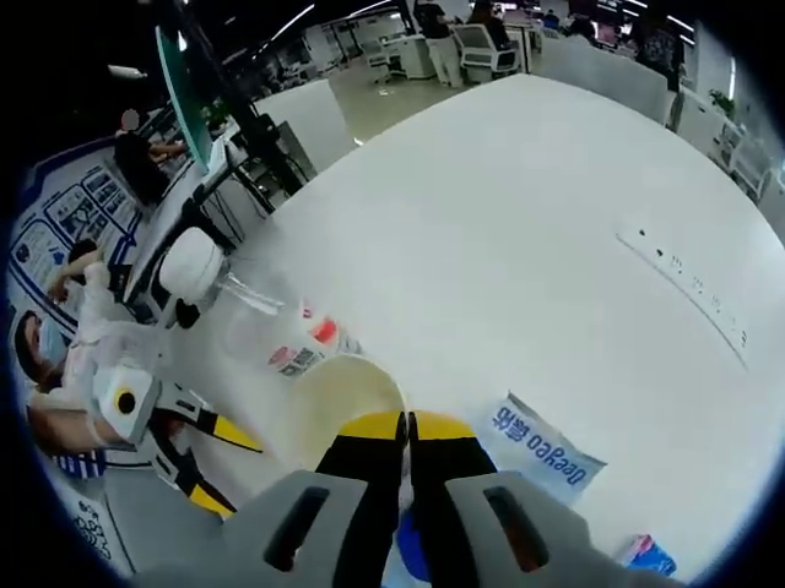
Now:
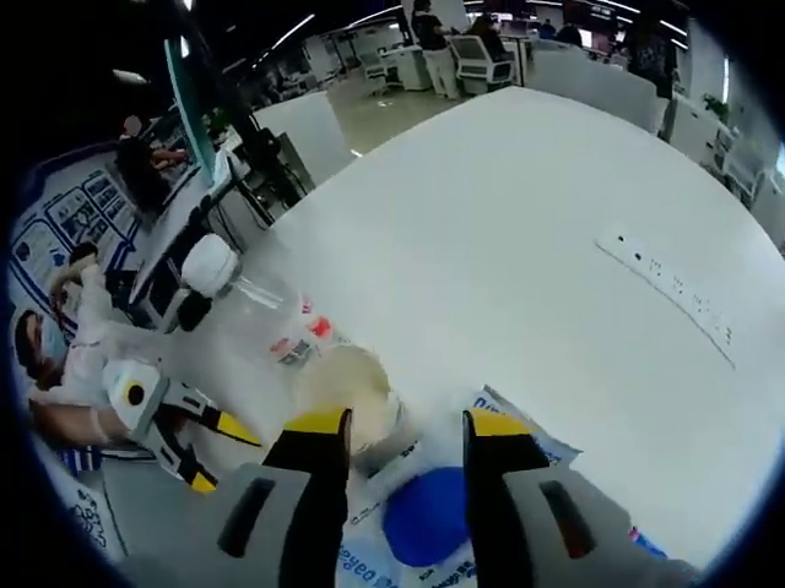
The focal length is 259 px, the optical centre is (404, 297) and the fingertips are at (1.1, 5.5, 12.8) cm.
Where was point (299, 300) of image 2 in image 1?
[300, 304]
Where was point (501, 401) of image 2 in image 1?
[525, 410]
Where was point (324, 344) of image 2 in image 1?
[329, 351]
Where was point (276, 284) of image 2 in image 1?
[275, 281]
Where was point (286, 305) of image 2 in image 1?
[285, 309]
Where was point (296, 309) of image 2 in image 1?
[296, 313]
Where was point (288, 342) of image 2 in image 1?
[289, 351]
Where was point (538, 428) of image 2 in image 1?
[564, 441]
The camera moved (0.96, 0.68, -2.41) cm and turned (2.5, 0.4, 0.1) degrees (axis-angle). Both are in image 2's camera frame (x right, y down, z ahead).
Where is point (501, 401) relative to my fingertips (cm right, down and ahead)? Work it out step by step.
Same point in image 1: (525, 410)
Lens distortion: too large to triangulate
Depth by eye ≈ 17.6 cm
Right of the camera ≈ 7.3 cm
Down from the camera ≈ 7.9 cm
From the fingertips = (right, down, depth) − fingertips = (7.3, 7.9, 17.6) − (1.1, 5.5, 12.8) = (6.2, 2.4, 4.8) cm
Between the fingers? no
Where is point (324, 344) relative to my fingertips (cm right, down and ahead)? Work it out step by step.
Same point in image 1: (329, 351)
Lens distortion: small
Corrected for the turn = (329, 351) rotated by (-2.5, -0.4, -0.1) degrees = (326, 363)
Disparity in y = 363 − 344 = 19 px
Pixels from centre = 363 − 297 = 66 px
Depth = (focal length × move down − pixels from centre × move ahead) / disparity = (259 × 0.68 − 66 × (-2.41)) / 19 = (176.12 − (-159.06)) / 19 = 335.18 / 19 = 17.6 cm
Right of the camera ≈ -5.7 cm
Down from the camera ≈ 3.4 cm
From the fingertips = (right, down, depth) − fingertips = (-5.7, 3.4, 17.6) − (1.1, 5.5, 12.8) = (-6.8, -2.1, 4.8) cm
Between the fingers? no
